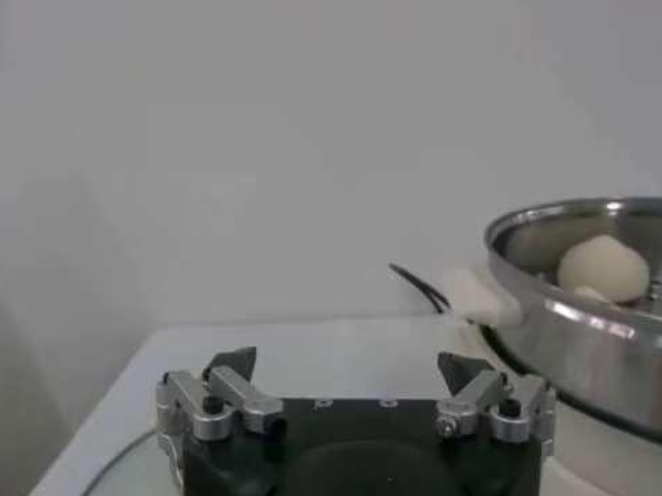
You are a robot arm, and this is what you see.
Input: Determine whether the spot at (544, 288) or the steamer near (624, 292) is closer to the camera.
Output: The spot at (544, 288).
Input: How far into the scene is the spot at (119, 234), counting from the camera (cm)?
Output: About 66.1 cm.
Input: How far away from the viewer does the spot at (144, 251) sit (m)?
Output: About 0.669 m.
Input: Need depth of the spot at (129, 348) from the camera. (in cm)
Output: About 72.3 cm.
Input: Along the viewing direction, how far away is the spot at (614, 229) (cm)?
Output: About 45.5 cm.
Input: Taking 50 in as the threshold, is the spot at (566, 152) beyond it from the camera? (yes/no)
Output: No.
